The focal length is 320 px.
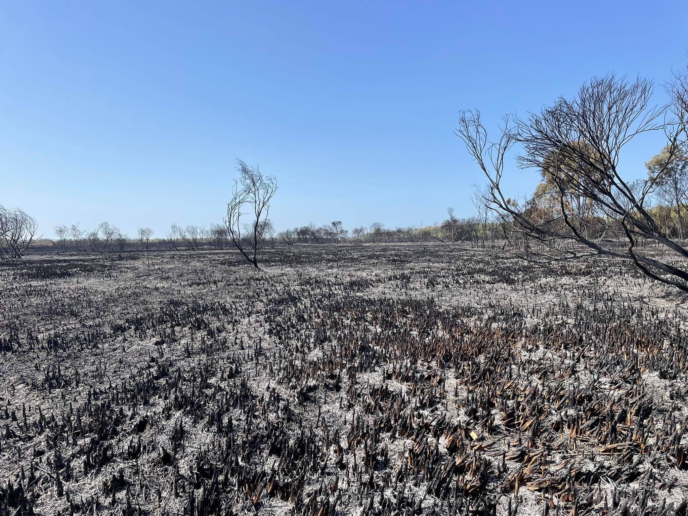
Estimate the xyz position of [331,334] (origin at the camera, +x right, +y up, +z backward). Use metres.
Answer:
(-0.30, -1.74, -7.29)

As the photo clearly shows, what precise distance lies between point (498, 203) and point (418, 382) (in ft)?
11.8

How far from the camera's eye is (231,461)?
9.59 ft

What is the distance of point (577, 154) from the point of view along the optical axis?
5898 mm

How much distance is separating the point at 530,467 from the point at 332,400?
2326 mm

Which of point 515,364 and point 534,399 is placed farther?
point 515,364

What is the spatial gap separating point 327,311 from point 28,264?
31058 mm

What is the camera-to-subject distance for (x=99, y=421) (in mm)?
3668

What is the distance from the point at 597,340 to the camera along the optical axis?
233 inches

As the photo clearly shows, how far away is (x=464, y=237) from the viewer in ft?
209

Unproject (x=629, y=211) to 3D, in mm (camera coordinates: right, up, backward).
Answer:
(4520, 731, -5055)

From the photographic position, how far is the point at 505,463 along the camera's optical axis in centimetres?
287

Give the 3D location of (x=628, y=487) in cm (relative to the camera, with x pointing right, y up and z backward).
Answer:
(231, -186, -259)

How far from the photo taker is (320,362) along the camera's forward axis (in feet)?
18.4

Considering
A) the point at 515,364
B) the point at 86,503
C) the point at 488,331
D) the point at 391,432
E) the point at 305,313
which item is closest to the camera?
the point at 86,503

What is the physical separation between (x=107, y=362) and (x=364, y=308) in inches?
246

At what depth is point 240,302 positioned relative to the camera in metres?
11.3

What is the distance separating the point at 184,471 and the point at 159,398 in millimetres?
1786

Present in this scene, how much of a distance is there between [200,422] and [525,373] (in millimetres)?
4533

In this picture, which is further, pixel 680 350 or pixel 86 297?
pixel 86 297

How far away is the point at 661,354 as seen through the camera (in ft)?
16.9

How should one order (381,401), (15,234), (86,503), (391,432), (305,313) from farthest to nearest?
(15,234), (305,313), (381,401), (391,432), (86,503)

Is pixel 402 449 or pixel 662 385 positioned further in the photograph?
pixel 662 385
